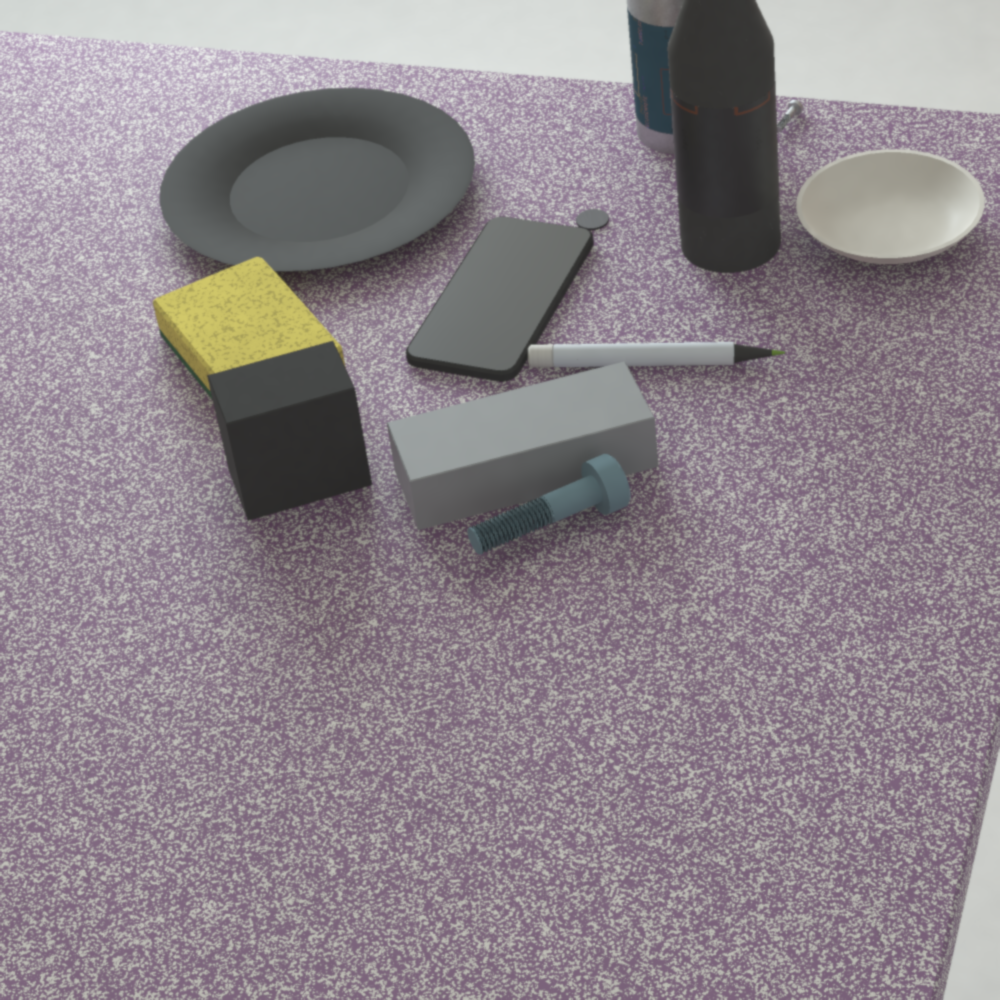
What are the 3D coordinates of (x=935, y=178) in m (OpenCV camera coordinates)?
(0.262, -0.194, 1.534)

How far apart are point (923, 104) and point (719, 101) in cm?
188.6

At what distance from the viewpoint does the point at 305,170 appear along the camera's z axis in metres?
1.626

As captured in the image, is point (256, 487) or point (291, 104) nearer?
point (256, 487)

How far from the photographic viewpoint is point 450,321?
148.6 cm

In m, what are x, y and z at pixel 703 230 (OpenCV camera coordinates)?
(0.119, -0.158, 1.492)

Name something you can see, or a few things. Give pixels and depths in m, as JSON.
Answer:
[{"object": "bolt", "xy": [557, 505], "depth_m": 1.338}, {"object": "marker", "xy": [645, 354], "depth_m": 1.441}]

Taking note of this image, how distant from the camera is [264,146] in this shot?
1647 millimetres

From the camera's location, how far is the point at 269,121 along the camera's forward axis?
166.0 cm

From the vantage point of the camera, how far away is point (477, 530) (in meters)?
1.328

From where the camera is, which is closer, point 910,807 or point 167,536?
point 910,807

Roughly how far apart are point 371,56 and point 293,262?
198.3 cm

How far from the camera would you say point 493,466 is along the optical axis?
135.0 centimetres

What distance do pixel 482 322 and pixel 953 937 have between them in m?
0.498

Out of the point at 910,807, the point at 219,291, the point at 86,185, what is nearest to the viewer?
the point at 910,807

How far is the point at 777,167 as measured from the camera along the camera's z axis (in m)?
1.483

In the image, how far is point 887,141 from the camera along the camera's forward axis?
1.591 m

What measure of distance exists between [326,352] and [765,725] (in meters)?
0.324
